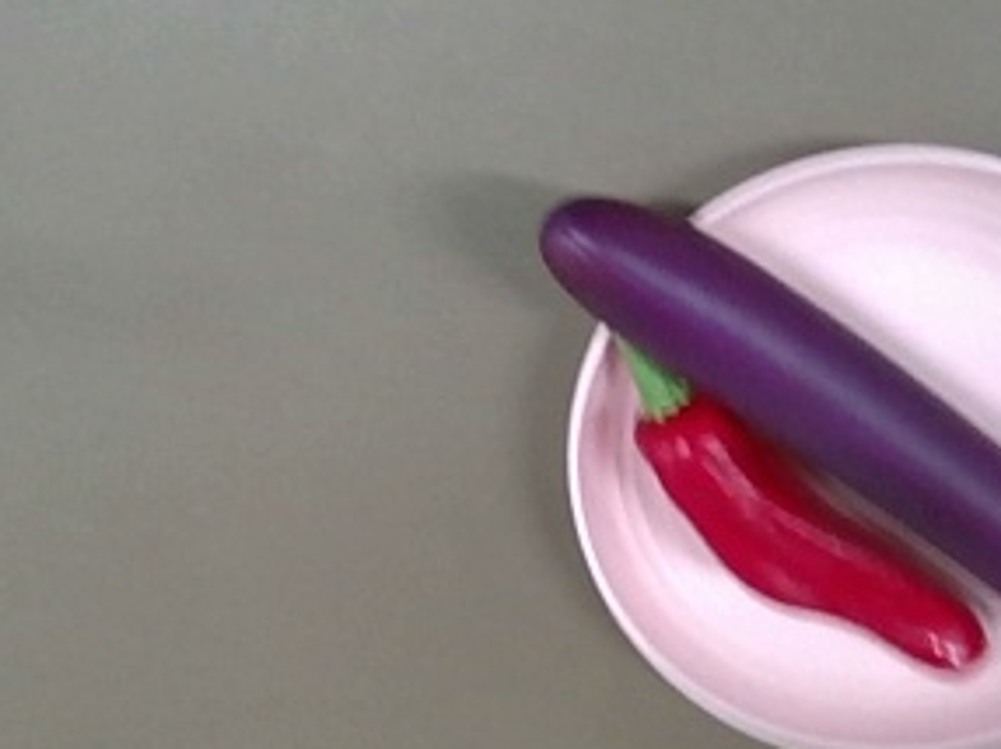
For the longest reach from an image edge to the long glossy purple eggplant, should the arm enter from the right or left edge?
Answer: left
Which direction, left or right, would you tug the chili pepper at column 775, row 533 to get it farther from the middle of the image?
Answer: right
